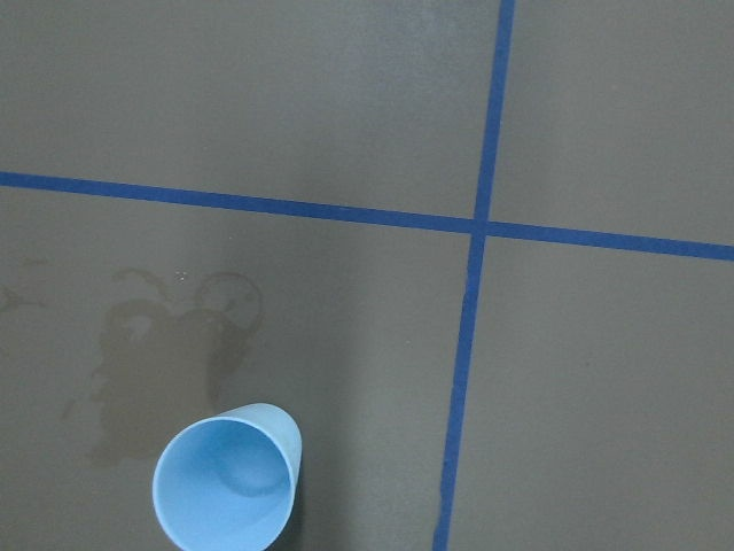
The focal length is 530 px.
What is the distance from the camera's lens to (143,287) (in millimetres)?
357

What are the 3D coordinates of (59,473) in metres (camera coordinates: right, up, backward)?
(-0.206, -0.134, -0.353)

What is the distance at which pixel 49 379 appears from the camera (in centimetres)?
35.4

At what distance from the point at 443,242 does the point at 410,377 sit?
0.095 metres

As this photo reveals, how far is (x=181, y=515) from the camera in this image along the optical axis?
29.0 centimetres

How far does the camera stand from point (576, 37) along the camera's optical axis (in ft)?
1.209

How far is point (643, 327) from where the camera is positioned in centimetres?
36.6

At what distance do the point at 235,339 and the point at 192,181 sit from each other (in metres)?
0.111

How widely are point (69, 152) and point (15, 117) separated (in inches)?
1.71

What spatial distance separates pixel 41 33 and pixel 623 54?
15.78 inches

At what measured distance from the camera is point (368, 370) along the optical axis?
0.360 metres

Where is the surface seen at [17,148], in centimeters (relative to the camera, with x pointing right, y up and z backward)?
(-23.6, 8.4, -35.6)

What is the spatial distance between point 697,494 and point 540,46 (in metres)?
0.329

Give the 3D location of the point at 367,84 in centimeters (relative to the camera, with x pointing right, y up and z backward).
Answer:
(0.0, 13.0, -36.4)

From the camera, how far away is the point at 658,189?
36.8 centimetres

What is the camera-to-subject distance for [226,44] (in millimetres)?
362

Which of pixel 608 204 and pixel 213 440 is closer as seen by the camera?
pixel 213 440

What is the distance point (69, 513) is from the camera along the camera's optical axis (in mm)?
353

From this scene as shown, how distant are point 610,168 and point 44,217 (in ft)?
1.276
